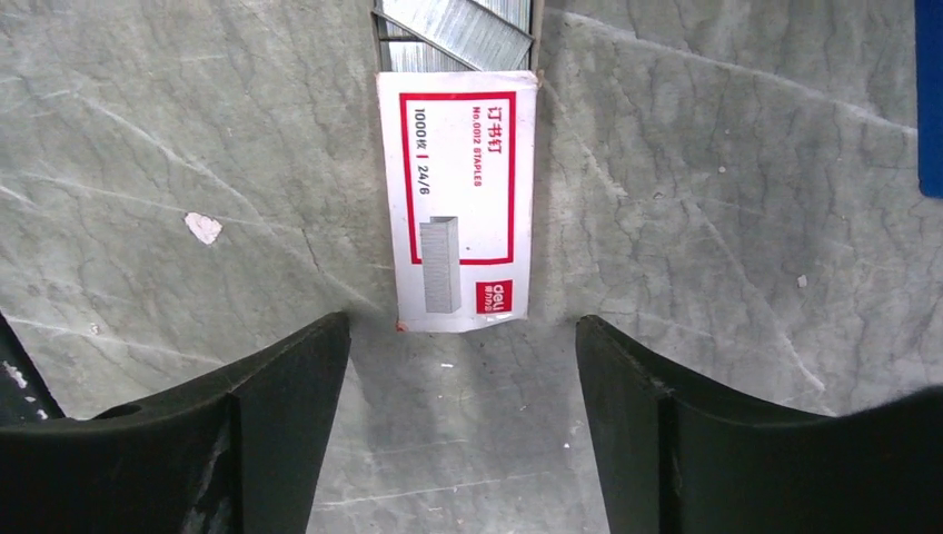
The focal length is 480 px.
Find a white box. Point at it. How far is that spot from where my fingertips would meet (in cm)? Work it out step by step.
Where the fingertips would meet: at (461, 325), depth ≈ 14.9 cm
White box: at (456, 116), depth ≈ 11.5 cm
Forward = object depth - fingertip depth = 11.5 - 14.9 = -3.4 cm
Right of the fingertips ≈ 0.0 cm
Down from the fingertips ≈ -5.4 cm
Total distance = sqrt(forward^2 + right^2 + down^2) = sqrt((-3.4)^2 + 0.0^2 + (-5.4)^2) = 6.4 cm
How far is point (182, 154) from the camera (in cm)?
13.0
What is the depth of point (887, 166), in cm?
13.5
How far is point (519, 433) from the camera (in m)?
0.174
